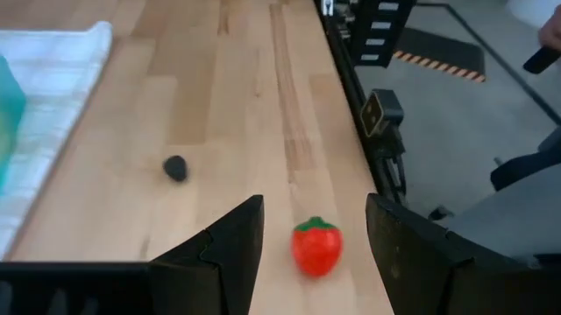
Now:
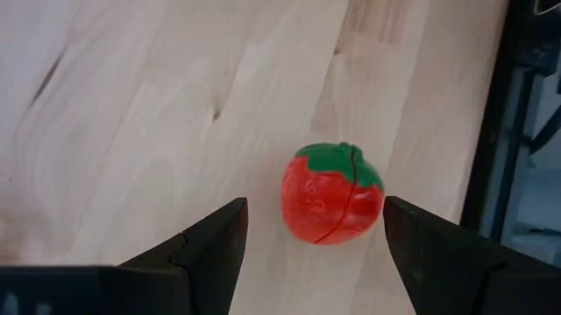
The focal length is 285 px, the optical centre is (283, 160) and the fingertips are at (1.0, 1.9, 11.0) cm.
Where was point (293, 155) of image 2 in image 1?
[290, 235]
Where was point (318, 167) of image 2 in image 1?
[305, 230]
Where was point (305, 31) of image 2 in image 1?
[270, 178]
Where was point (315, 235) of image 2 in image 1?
[318, 265]
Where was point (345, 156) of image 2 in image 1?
[315, 221]
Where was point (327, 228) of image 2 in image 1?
[322, 257]
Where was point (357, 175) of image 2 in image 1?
[323, 225]
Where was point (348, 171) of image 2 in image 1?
[320, 226]
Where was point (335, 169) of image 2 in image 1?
[313, 227]
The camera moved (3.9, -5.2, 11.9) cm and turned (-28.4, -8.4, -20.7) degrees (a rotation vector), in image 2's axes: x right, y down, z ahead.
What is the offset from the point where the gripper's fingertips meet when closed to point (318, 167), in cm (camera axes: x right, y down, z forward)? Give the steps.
In image 1: (305, 230)
Lens distortion: small
Without the rotation = (305, 230) rotated by (28.4, 8.4, 20.7) degrees = (347, 100)
Parallax in y = 100 − 167 = -67 px
Pixels from centre = 100 − 160 = -60 px
Depth = (focal length × move down − pixels from centre × move ahead) / parallax = (285 × (-5.2) − (-60) × 11.9) / (-67) = (-1482 − (-714)) / (-67) = -768 / (-67) = 11.5 cm
Right of the camera = (x − centre x) × depth / focal length = (318 − 283) × 11.5 / 285 = 1.4 cm
Down from the camera = (y − centre y) × depth / focal length = (167 − 160) × 11.5 / 285 = 0.3 cm
Offset = (right, down, depth) − fingertips = (1.4, 0.3, 11.5) − (1.0, 1.9, 11.0) = (0.4, -1.6, 0.5) cm
If I closed now, would that point be between the fingertips? maybe
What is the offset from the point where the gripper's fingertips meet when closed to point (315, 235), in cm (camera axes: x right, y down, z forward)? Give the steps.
In image 1: (318, 265)
Lens distortion: small
Without the rotation = (318, 265) rotated by (28.4, 8.4, 20.7) degrees = (345, 135)
Parallax in y = 135 − 235 = -100 px
Pixels from centre = 135 − 160 = -25 px
Depth = (focal length × move down − pixels from centre × move ahead) / parallax = (285 × (-5.2) − (-25) × 11.9) / (-100) = (-1482 − (-297.5)) / (-100) = -1184.5 / (-100) = 11.8 cm
Right of the camera = (x − centre x) × depth / focal length = (315 − 283) × 11.8 / 285 = 1.3 cm
Down from the camera = (y − centre y) × depth / focal length = (235 − 160) × 11.8 / 285 = 3.1 cm
Offset = (right, down, depth) − fingertips = (1.3, 3.1, 11.8) − (1.0, 1.9, 11.0) = (0.3, 1.2, 0.8) cm
If I closed now, would that point be between the fingertips? maybe
